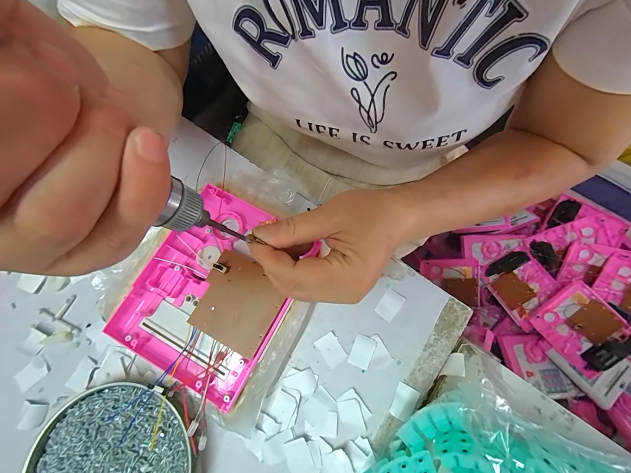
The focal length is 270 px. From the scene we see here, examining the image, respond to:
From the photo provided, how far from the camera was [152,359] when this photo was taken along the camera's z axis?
0.775ft

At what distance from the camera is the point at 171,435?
24.2cm

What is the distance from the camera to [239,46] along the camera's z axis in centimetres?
21.5

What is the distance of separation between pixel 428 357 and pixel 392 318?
0.165 ft

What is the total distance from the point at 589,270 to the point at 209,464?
841 mm

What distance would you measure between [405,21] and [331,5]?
1.92 inches

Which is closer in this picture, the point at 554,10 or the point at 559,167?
the point at 554,10

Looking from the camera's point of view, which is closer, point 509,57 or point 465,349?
point 509,57

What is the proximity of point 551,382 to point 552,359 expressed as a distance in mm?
56

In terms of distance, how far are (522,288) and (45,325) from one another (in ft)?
2.804

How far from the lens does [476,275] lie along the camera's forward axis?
657 millimetres

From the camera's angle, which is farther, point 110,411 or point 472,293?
point 472,293

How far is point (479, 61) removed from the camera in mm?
179

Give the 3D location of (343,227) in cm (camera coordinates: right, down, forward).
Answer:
(1.9, -0.6, 18.2)

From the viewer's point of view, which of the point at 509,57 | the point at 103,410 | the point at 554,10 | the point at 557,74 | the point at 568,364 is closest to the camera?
the point at 554,10

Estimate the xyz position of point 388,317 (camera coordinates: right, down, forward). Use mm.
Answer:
(74, 82, 274)

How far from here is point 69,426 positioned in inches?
9.13

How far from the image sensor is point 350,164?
36.4 centimetres

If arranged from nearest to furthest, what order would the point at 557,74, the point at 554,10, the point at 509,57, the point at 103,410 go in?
the point at 554,10 → the point at 509,57 → the point at 557,74 → the point at 103,410

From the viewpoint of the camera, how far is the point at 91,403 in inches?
9.39

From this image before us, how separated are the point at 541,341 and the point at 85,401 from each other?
0.805 metres

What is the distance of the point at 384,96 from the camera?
20.6cm

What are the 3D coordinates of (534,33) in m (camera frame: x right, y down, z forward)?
(0.130, -0.120, 0.159)
